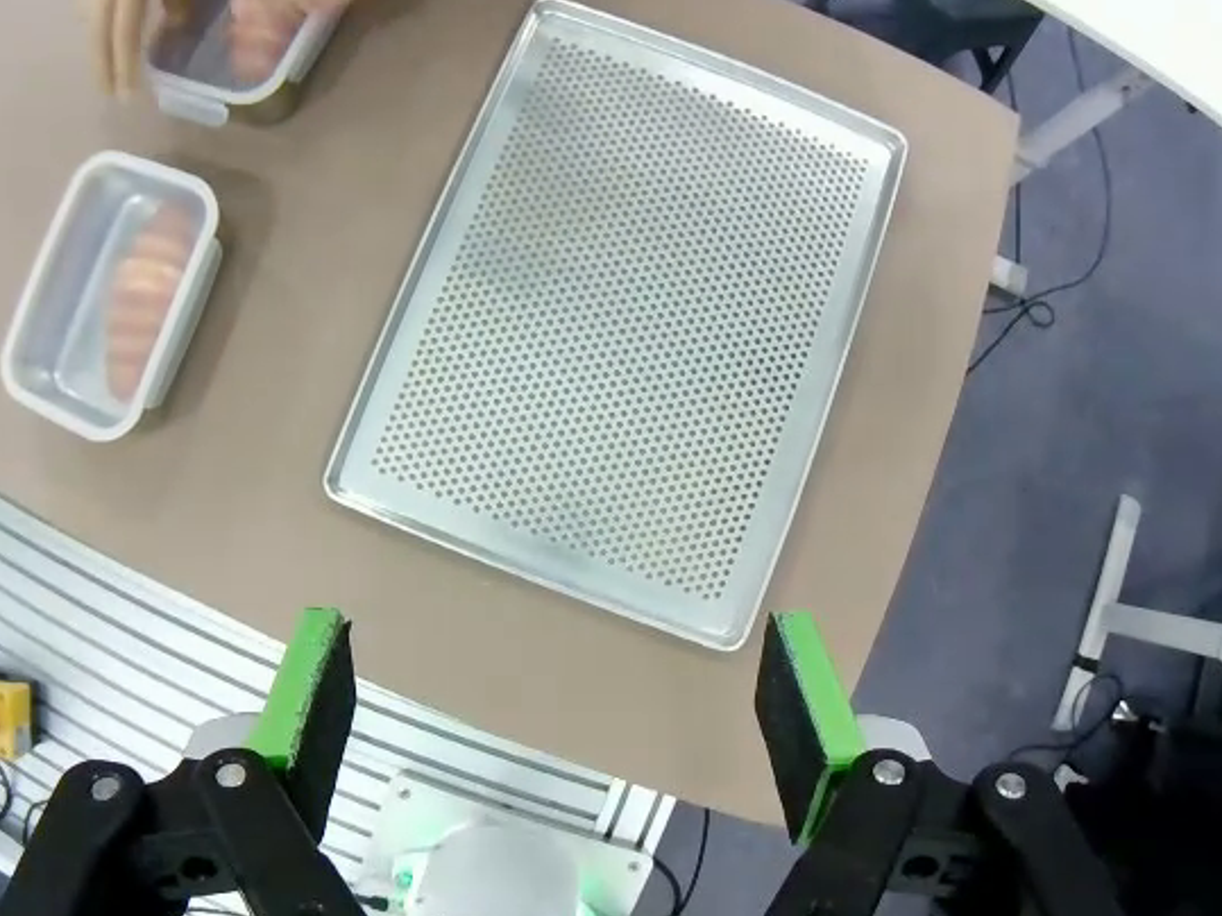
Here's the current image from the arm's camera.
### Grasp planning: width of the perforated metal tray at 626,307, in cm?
approximately 31.1cm

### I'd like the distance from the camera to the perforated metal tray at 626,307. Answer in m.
approximately 0.566m

